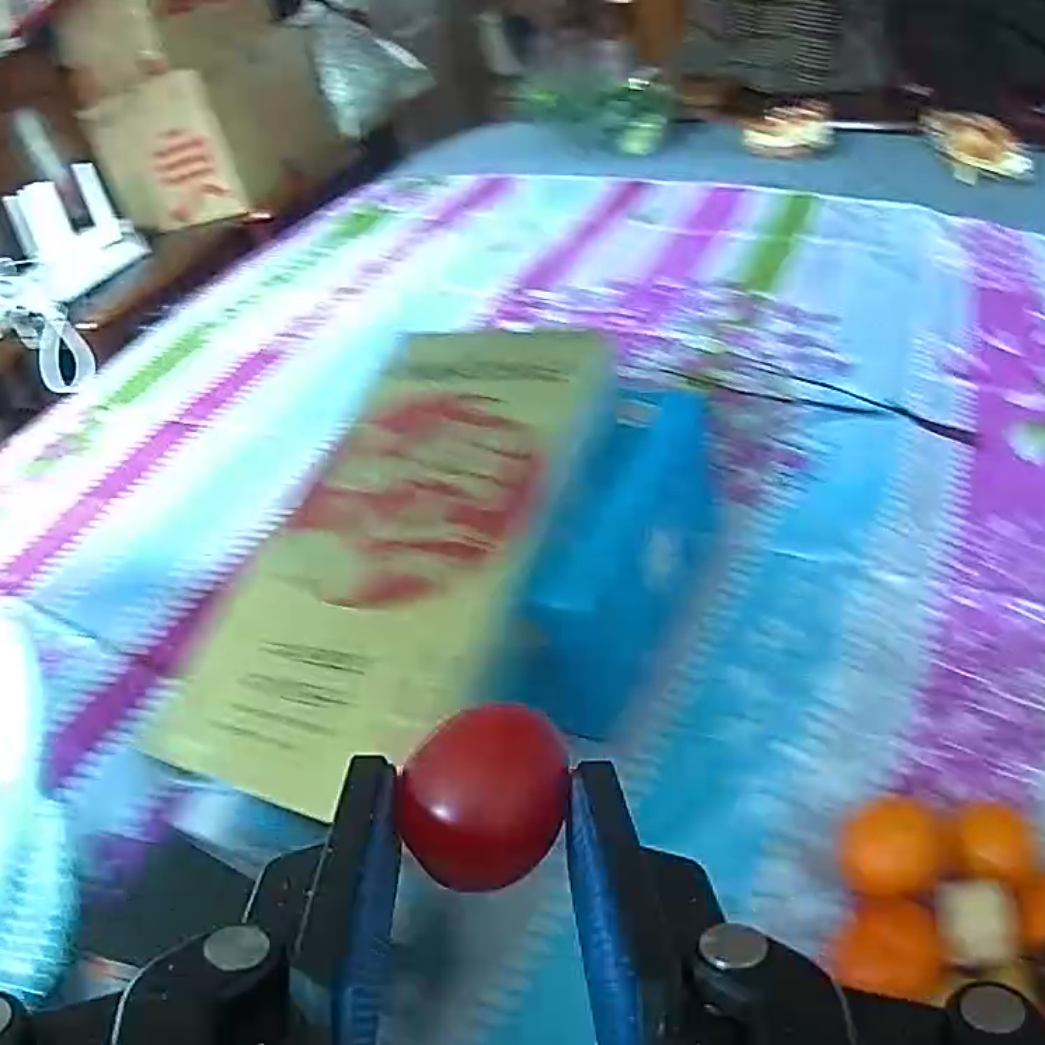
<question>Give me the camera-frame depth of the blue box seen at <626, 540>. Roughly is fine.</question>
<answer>14 in</answer>
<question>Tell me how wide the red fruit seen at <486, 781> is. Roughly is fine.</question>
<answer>1 in</answer>
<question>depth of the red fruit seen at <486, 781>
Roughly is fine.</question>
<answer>4 in</answer>
